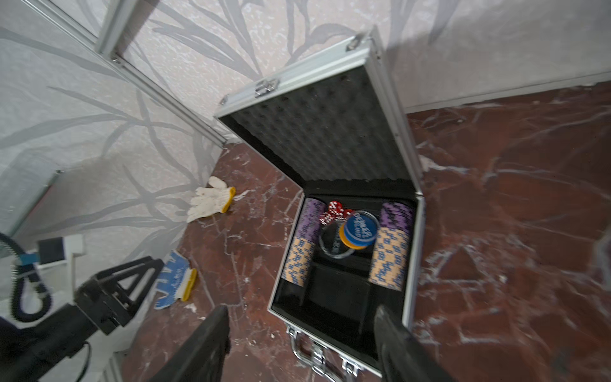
Required end-effector translation to the case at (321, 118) (mm)? Digits only. Count right and down and forward as positive. -> 23, -49, 186
what's the in-plane offset to the latch at (266, 86) from the tool tip's line
Answer in mm. Digits only. Positive means right and down. -> -32, -80
The chrome carry handle sideways from the fingers: how far (mm)? Digits only. Positive means right. -> 22
